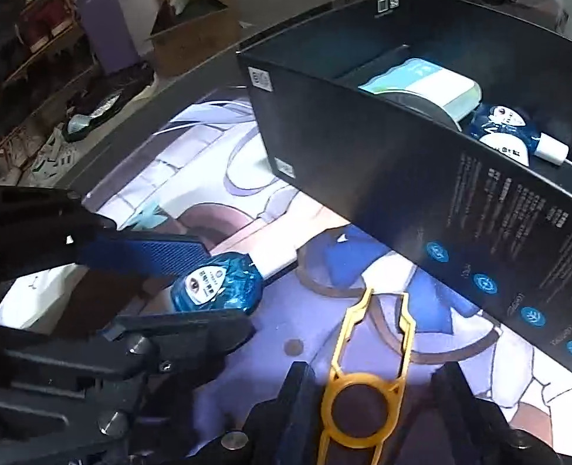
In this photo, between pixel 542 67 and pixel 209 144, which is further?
pixel 209 144

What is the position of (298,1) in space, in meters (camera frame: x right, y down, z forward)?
(-0.014, -1.273, 1.696)

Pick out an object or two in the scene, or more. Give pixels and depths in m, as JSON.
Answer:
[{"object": "teal case", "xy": [419, 83], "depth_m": 0.176}]

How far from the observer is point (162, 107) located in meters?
0.285

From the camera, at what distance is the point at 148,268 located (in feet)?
0.476

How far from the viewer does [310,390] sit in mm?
107

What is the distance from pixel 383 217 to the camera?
138 mm

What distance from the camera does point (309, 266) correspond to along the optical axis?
154mm

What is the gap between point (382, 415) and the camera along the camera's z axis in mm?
110

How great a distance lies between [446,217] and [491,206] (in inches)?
0.79

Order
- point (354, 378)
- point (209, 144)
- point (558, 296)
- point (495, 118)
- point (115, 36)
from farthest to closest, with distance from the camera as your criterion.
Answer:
1. point (115, 36)
2. point (209, 144)
3. point (495, 118)
4. point (354, 378)
5. point (558, 296)

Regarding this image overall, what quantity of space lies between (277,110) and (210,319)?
0.085 meters

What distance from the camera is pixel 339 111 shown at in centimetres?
11.5

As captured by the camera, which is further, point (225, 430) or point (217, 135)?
point (217, 135)

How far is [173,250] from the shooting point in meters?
0.149

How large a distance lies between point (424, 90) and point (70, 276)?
22.6 centimetres

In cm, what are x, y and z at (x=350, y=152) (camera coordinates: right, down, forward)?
(2.2, -2.9, 12.7)

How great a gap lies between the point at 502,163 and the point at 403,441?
0.311ft
